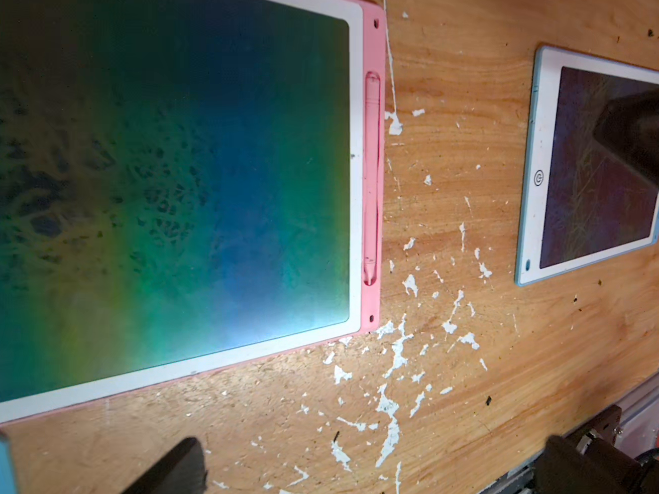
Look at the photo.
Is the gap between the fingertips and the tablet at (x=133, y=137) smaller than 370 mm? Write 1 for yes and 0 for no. 1
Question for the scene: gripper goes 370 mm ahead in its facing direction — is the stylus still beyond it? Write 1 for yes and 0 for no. 0
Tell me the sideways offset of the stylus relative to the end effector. right by 1 mm
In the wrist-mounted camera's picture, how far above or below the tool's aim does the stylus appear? up by 46 mm
